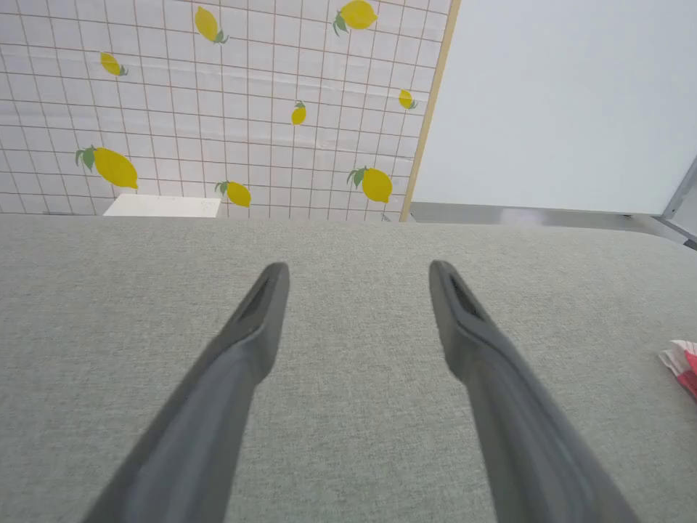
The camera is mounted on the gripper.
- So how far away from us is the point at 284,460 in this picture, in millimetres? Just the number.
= 160
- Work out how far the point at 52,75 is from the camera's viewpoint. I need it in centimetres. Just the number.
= 58.5
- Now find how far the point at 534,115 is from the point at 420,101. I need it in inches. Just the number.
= 17.7
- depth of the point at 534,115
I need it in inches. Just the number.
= 38.2
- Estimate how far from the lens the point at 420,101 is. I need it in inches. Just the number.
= 28.3
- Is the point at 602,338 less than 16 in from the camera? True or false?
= True
